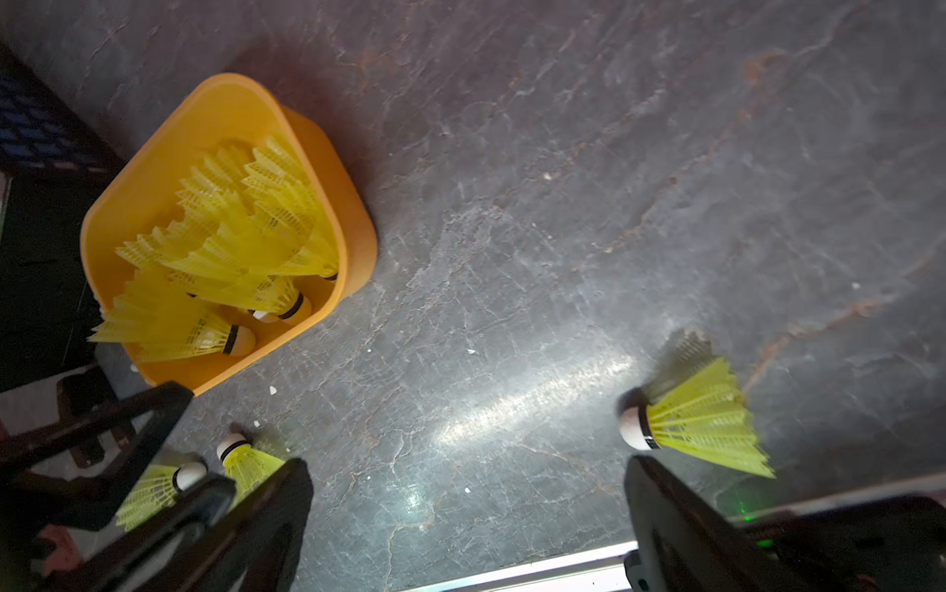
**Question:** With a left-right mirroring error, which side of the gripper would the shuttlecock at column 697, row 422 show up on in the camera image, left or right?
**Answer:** Left

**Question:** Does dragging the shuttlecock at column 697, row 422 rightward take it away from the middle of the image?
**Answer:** Yes

